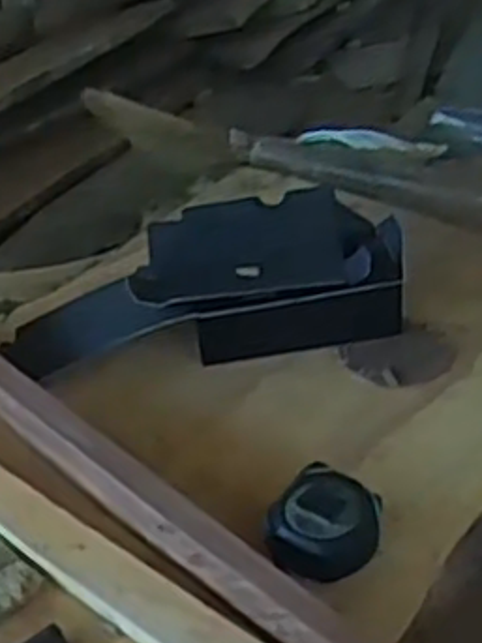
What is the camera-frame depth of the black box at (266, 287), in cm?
99.0
